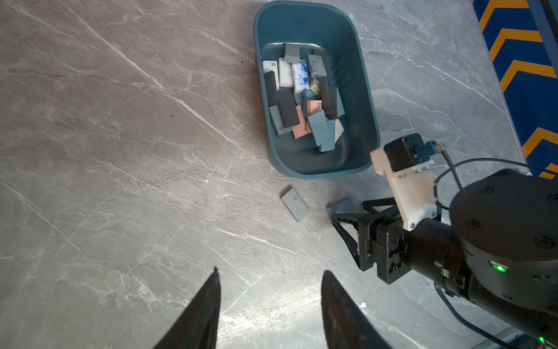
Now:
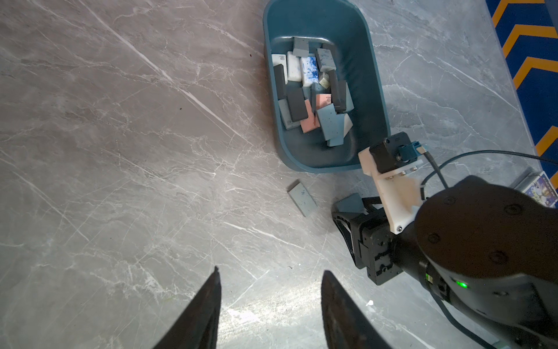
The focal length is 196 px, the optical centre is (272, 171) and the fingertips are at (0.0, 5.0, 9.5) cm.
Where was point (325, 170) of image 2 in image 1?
[317, 175]
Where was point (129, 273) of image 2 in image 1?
[121, 282]
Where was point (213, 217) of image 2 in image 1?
[205, 225]
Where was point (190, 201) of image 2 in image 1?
[182, 208]
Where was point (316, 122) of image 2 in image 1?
[307, 127]
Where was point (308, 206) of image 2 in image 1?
[300, 211]
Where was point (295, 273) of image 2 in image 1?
[288, 278]
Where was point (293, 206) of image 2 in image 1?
[286, 211]
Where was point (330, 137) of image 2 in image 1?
[322, 142]
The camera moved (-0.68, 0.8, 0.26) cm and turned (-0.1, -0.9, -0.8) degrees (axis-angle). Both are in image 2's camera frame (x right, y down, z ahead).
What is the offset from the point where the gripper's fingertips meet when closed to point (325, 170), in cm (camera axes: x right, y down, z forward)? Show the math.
In image 1: (317, 175)
Lens distortion: small
With the camera's turn undone = (317, 175) rotated by (0.1, 0.9, 0.8) degrees = (320, 175)
Parallax in x = 320 - 325 = -5 px, too small to triangulate
Estimated depth ≈ 24.6 cm
Right of the camera = (x - centre x) × depth / focal length = (325 - 272) × 24.6 / 196 = 6.7 cm
Down from the camera = (y - centre y) × depth / focal length = (170 - 171) × 24.6 / 196 = -0.1 cm
From the fingertips = (right, down, depth) - fingertips = (6.7, -0.1, 24.6) - (0.0, 5.0, 9.5) = (6.7, -5.1, 15.1) cm
Between the fingers? no
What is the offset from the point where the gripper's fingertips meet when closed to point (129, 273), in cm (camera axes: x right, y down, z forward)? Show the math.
In image 1: (121, 282)
Lens distortion: small
With the camera's turn undone = (121, 282) rotated by (0.1, 0.9, 0.8) degrees = (124, 278)
Parallax in x = 124 - 129 = -5 px, too small to triangulate
Estimated depth ≈ 24.5 cm
Right of the camera ≈ -18.0 cm
Down from the camera ≈ 12.0 cm
From the fingertips = (right, down, depth) - fingertips = (-18.0, 12.0, 24.5) - (0.0, 5.0, 9.5) = (-18.0, 7.0, 15.0) cm
Between the fingers? no
